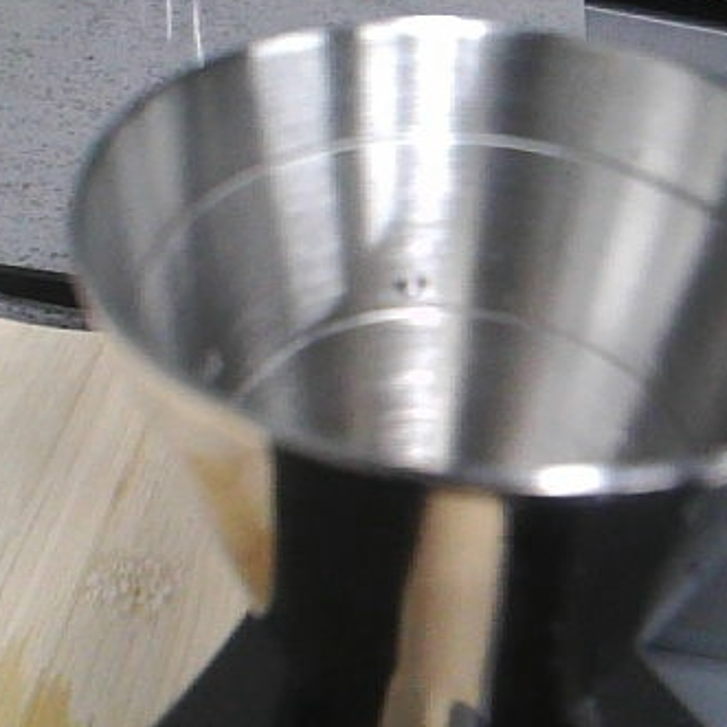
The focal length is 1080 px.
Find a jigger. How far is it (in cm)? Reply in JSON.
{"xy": [486, 312], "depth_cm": 11.7}
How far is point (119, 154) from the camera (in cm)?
8.2
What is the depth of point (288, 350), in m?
0.111
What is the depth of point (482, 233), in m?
0.111
